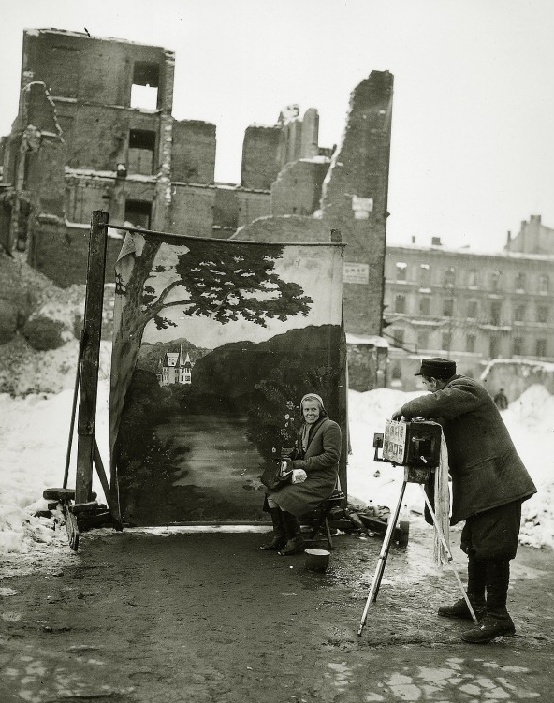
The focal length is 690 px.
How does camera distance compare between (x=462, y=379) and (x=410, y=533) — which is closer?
(x=462, y=379)

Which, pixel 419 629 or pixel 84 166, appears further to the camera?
pixel 84 166

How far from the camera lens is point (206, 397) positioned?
23.7 ft

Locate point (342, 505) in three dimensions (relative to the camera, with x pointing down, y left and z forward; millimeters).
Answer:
(1527, -657, 6850)

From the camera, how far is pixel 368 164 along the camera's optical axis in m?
22.9

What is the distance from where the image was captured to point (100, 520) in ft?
22.4

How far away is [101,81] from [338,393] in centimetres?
2407

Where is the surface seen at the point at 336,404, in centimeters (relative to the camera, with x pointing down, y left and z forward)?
(57, -64, 743)

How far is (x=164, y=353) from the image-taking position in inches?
281

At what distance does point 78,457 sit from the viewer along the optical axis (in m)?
6.78

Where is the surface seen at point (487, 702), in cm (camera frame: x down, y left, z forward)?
(172, -103, 336)

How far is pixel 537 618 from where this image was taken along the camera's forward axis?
488 centimetres

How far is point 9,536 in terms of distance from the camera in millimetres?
6032

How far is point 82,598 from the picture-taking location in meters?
4.86

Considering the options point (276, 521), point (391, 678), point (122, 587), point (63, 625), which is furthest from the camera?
point (276, 521)

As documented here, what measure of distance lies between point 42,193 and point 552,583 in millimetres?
22844

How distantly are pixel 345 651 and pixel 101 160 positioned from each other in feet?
87.2

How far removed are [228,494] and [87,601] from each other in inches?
99.1

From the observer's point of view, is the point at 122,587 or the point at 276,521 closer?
the point at 122,587

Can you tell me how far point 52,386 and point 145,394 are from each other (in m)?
13.2

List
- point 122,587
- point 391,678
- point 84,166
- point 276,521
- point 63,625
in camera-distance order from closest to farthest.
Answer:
point 391,678 < point 63,625 < point 122,587 < point 276,521 < point 84,166

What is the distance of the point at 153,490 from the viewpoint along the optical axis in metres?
6.97

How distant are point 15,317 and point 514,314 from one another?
1563 inches
